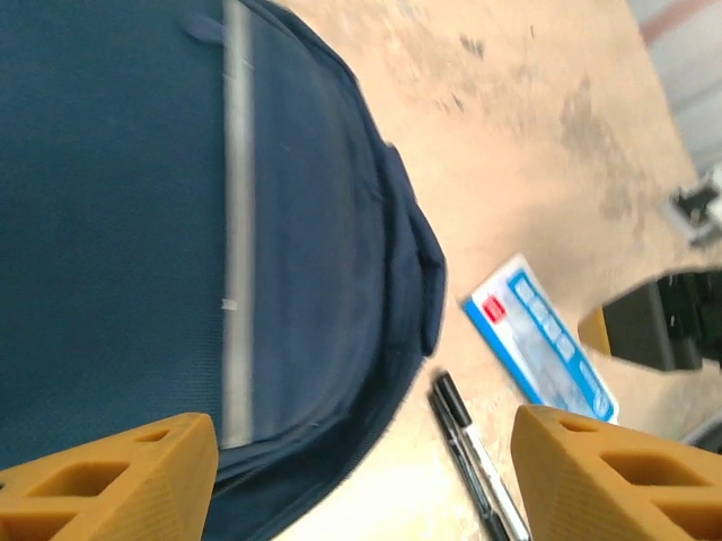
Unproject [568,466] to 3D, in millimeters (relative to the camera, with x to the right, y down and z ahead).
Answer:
(34, 31, 70)

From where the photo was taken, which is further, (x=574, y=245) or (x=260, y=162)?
(x=574, y=245)

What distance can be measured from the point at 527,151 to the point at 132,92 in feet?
1.161

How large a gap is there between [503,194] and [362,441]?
0.867 ft

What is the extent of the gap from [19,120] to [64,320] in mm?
78

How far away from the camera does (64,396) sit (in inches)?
6.26

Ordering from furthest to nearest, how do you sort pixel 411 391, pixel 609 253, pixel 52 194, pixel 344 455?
pixel 609 253 → pixel 411 391 → pixel 344 455 → pixel 52 194

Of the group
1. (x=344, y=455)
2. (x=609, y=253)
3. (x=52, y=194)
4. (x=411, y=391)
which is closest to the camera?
(x=52, y=194)

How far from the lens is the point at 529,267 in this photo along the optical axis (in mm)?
392

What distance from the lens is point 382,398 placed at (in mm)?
243

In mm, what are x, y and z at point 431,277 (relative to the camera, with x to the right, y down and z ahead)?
(45, 4, 271)

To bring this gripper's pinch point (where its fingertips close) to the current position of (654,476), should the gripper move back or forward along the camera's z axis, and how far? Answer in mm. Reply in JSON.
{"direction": "back", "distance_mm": 22}

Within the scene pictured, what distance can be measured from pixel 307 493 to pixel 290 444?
0.031 metres

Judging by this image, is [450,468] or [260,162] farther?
[450,468]

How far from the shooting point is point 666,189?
1.725ft

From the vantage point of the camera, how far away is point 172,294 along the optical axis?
0.180 m

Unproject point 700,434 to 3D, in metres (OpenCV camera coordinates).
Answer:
(0.352, 0.169, 0.450)

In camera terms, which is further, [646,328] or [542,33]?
[542,33]

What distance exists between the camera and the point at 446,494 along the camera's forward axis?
1.031 feet

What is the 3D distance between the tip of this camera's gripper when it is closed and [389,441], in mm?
228

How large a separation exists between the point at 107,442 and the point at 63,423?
0.104 meters

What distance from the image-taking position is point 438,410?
0.317 meters

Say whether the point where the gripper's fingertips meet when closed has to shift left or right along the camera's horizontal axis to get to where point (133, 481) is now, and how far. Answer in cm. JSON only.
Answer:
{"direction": "left", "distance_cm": 3.5}

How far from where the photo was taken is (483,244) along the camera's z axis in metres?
0.377

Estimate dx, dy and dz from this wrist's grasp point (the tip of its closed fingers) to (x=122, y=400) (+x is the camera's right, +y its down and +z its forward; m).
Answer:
(-0.091, 0.015, 0.074)

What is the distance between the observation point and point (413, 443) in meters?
0.311

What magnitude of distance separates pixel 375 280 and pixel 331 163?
67mm
